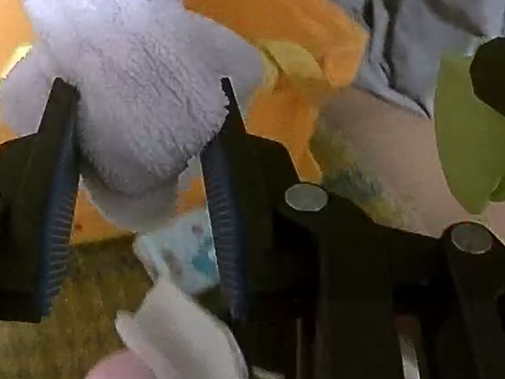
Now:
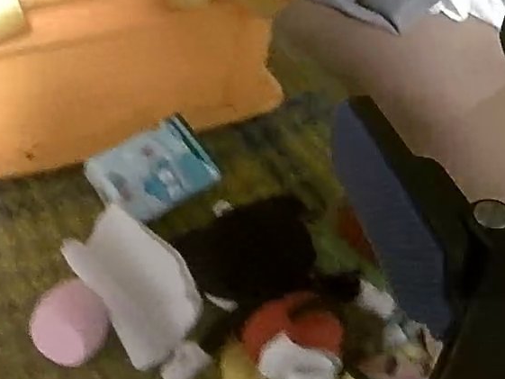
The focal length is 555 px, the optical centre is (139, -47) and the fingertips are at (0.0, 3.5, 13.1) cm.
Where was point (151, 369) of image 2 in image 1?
out of view
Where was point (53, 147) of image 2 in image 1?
[102, 219]
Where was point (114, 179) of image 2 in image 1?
[164, 254]
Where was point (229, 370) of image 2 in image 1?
out of view
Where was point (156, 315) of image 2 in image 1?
out of view
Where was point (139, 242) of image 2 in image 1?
[189, 315]
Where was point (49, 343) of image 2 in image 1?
out of view
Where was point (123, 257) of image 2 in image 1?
[172, 329]
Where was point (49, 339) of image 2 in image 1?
out of view
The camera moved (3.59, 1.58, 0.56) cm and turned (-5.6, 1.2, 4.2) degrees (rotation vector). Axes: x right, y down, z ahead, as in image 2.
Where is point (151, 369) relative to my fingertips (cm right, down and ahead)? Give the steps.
Match in image 1: out of view, so can't triangulate
Depth by eye: about 22.7 cm
Right of the camera: about 0.6 cm
Down from the camera: about 21.5 cm
From the fingertips = (right, down, depth) - fingertips = (0.6, 21.5, 22.7) - (0.0, 3.5, 13.1) = (0.6, 18.0, 9.6) cm
Between the fingers? no
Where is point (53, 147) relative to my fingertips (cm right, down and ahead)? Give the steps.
Match in image 1: (102, 219)
Lens distortion: large, but it mostly cancels out here
Corrected for the turn = (102, 219) rotated by (5.6, -1.2, -4.2) degrees = (109, 158)
Shift in x = 109 - 53 = 56 px
Pixels from centre = 109 - 139 = -30 px
Depth = (focal length * move right - pixels from centre * move ahead) / shift = (555 * 3.59 - (-30) * 0.56) / 56 = (1992.45 - (-16.8)) / 56 = 2009.25 / 56 = 35.9 cm
Right of the camera: about -5.9 cm
Down from the camera: about 13.2 cm
From the fingertips = (right, down, depth) - fingertips = (-5.9, 13.2, 35.9) - (0.0, 3.5, 13.1) = (-5.9, 9.7, 22.8) cm
Between the fingers? no
